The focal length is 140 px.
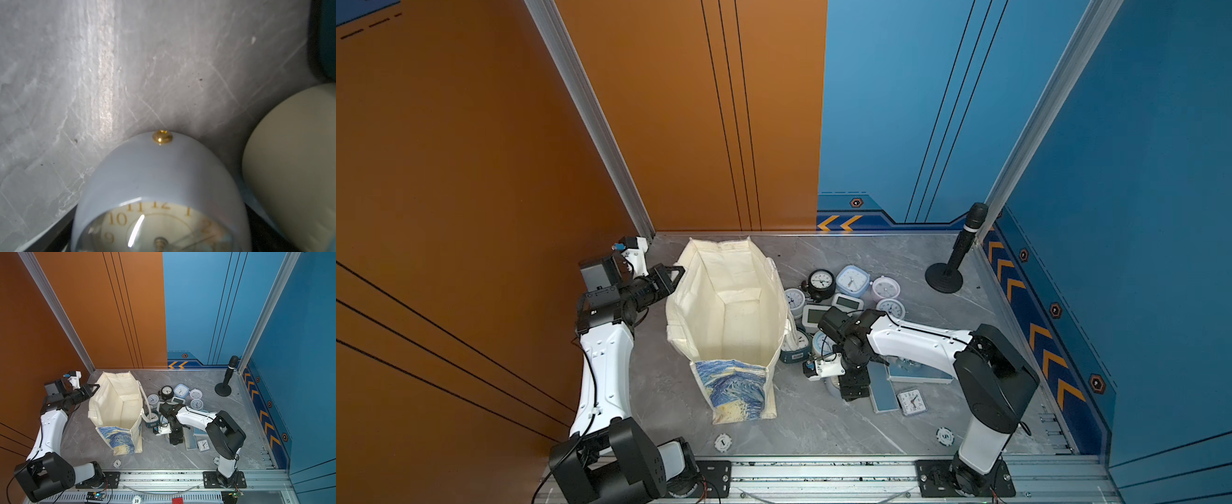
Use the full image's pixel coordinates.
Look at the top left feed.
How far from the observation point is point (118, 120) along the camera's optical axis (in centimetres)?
9.2

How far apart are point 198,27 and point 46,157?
5.18 inches

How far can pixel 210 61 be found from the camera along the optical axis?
0.08m

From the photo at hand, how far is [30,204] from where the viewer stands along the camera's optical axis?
11.8 centimetres

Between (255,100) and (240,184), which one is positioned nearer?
(255,100)

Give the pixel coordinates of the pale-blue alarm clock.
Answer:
(156, 170)

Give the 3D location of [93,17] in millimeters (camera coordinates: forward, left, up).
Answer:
(73, 40, 54)

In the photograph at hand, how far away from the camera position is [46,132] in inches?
3.75

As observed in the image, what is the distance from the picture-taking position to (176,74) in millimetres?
83

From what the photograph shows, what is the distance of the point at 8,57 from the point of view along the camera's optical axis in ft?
0.26

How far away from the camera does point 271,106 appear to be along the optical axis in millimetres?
88

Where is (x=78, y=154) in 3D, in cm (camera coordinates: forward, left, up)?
(10.1, 6.6, -1.9)

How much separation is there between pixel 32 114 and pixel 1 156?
0.05 m

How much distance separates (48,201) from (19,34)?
11.7 centimetres

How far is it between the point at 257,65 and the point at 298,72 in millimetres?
22

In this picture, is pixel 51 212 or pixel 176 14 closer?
pixel 176 14

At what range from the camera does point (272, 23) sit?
74mm

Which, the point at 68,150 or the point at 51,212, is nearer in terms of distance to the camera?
the point at 68,150
